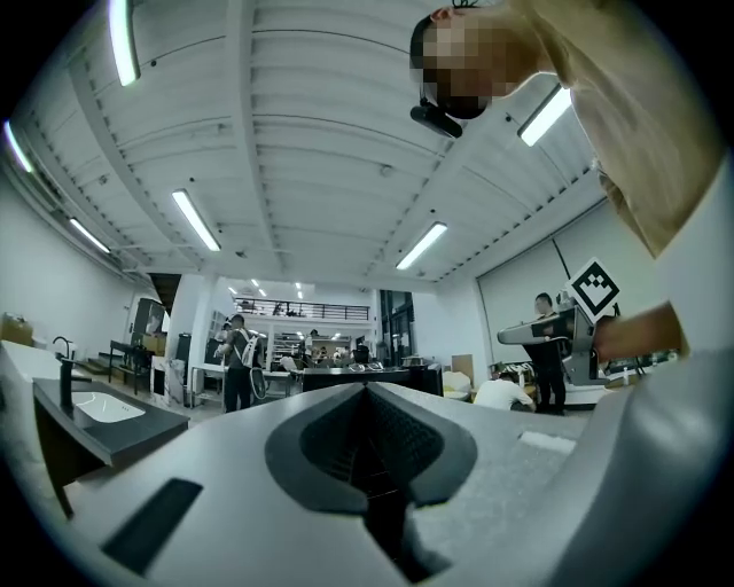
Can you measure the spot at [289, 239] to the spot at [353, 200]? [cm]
123 centimeters
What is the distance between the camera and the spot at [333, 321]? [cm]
476 centimeters
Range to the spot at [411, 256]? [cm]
249 centimeters
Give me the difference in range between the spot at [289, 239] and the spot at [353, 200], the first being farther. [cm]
60 centimeters
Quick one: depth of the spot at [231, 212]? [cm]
182 centimeters
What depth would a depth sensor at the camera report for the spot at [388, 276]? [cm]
387 centimeters
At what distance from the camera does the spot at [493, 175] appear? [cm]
147 centimeters
